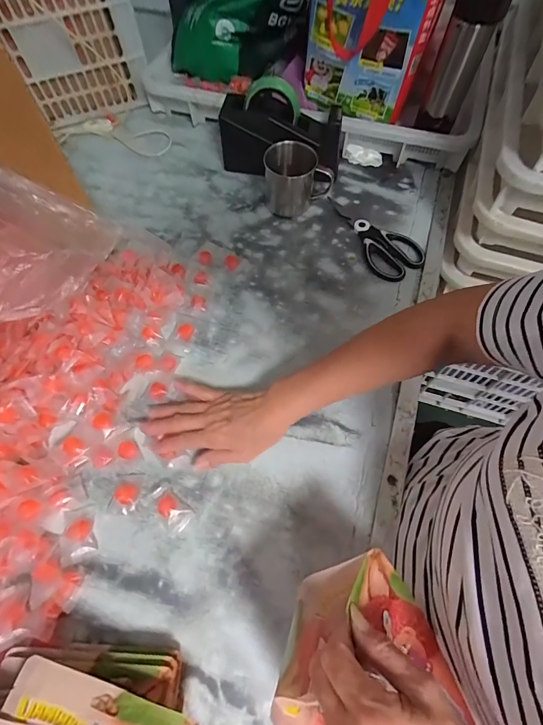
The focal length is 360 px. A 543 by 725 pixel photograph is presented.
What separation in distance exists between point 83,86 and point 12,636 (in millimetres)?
855

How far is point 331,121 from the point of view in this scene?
22.21 inches

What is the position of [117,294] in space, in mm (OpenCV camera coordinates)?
(-209, -92, 486)

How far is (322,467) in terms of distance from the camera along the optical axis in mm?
419

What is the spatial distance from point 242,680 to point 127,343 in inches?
15.54

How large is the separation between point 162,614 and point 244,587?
0.084 meters

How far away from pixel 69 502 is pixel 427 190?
27.70 inches

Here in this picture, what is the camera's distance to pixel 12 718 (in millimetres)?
278

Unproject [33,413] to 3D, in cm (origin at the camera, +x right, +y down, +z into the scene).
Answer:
(-28.0, 6.0, 42.1)

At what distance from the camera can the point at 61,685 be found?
291 mm

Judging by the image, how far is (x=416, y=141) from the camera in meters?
0.591

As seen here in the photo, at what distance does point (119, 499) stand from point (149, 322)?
228 millimetres

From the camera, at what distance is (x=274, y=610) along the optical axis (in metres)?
0.357

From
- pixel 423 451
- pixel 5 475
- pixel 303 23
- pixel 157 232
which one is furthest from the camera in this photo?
pixel 303 23

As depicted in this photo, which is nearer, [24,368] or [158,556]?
[158,556]

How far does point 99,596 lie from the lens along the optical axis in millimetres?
363

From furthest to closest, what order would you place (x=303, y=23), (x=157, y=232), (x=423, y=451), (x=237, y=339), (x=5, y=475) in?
(x=303, y=23)
(x=157, y=232)
(x=237, y=339)
(x=423, y=451)
(x=5, y=475)

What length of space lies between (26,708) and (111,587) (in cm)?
9.9

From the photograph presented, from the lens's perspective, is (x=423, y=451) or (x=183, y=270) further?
(x=183, y=270)

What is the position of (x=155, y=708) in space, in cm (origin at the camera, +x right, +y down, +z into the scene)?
(-9.4, 27.8, 28.7)

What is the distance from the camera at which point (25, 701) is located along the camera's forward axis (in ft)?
0.932

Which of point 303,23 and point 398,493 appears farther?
point 303,23

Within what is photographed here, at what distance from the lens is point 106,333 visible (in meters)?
0.461
